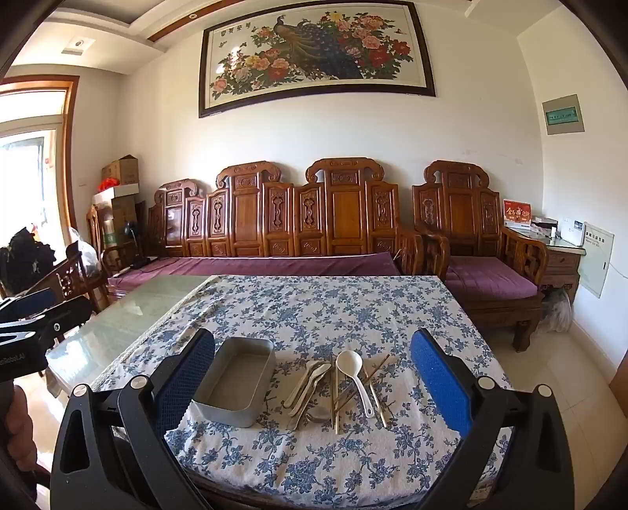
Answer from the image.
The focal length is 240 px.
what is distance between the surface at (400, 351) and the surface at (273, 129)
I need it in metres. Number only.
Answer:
1.645
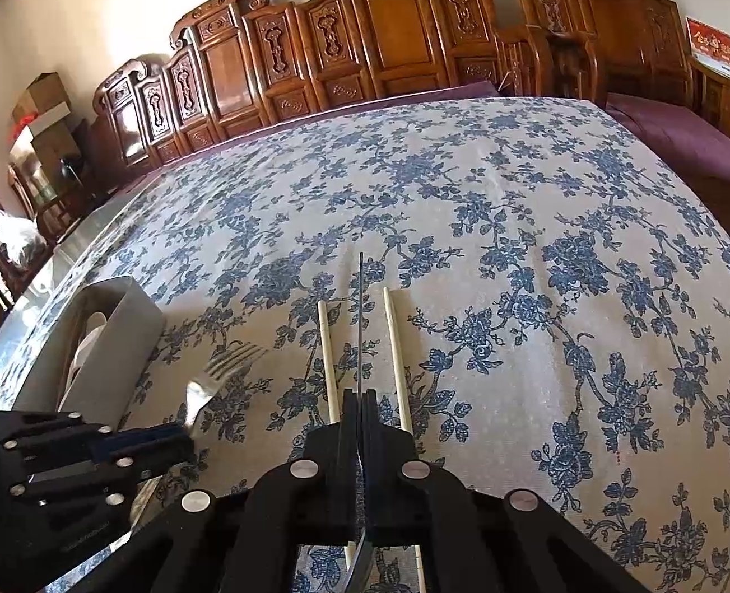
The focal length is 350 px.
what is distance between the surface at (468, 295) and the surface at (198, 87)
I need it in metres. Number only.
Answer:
1.585
